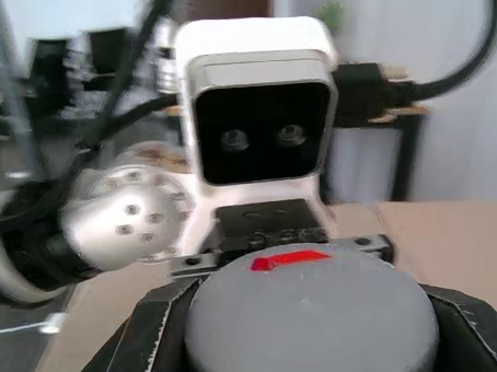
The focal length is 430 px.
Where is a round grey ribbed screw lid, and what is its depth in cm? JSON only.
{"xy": [310, 351], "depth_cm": 7.1}
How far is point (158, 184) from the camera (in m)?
0.231
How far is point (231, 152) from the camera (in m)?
0.143
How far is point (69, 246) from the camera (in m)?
0.240
